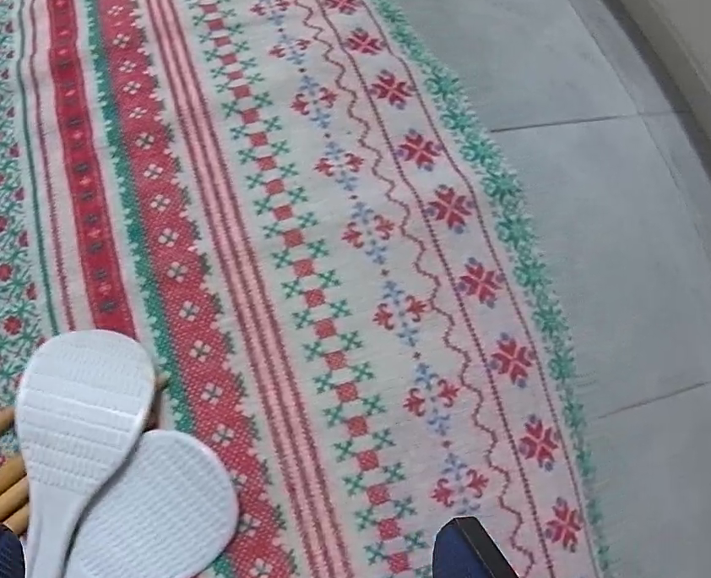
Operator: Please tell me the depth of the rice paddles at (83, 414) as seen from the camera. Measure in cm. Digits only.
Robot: 18.2
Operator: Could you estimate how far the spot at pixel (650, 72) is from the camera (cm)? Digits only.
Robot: 68.3
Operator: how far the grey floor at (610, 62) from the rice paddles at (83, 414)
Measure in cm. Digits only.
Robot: 72.6
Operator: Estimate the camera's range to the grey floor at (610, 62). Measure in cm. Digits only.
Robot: 68.2
